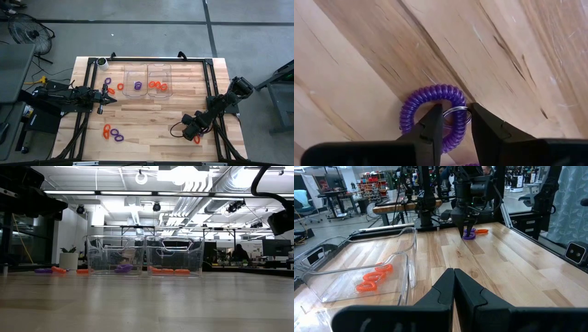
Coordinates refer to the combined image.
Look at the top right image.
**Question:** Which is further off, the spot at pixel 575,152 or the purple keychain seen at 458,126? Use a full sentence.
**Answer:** Between the spot at pixel 575,152 and the purple keychain seen at 458,126, the more distant from the lens is the purple keychain seen at 458,126.

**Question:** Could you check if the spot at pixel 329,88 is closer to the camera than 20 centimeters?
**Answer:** yes

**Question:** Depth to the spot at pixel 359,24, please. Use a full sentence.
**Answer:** Along the camera's viewing axis, the spot at pixel 359,24 is 9.1 centimeters out.

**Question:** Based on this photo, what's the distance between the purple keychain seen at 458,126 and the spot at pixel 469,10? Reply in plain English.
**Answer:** Straight-line distance, the purple keychain seen at 458,126 to the spot at pixel 469,10: 7.6 centimeters.

